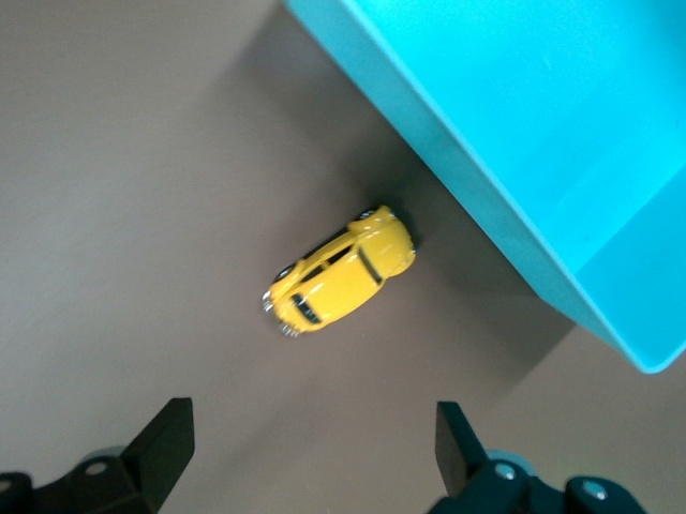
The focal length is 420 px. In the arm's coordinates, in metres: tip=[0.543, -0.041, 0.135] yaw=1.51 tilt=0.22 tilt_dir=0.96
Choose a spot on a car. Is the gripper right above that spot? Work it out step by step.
Car: pixel (317, 289)
Spot straight below the gripper: (294, 310)
Gap right in the picture: about 0.015 m
Gap up in the picture: about 0.015 m
Picture right, in the arm's axes = (cos(yaw), sin(yaw)) = (cos(1.51), sin(1.51)) = (0.061, 0.998)
Picture up, in the arm's axes = (-sin(yaw), cos(yaw)) = (-0.998, 0.061)
Move = gap right * picture right + gap up * picture up = 0.015 * (0.061, 0.998) + 0.015 * (-0.998, 0.061) = (-0.014, 0.016) m
Goal = tip + move = (0.543, -0.041) + (-0.014, 0.016) = (0.529, -0.025) m
Length of the move = sqrt((-0.014)^2 + 0.016^2) = 0.021 m
Lined up (within 0.02 m)? 0.021 >= 0.02, so no
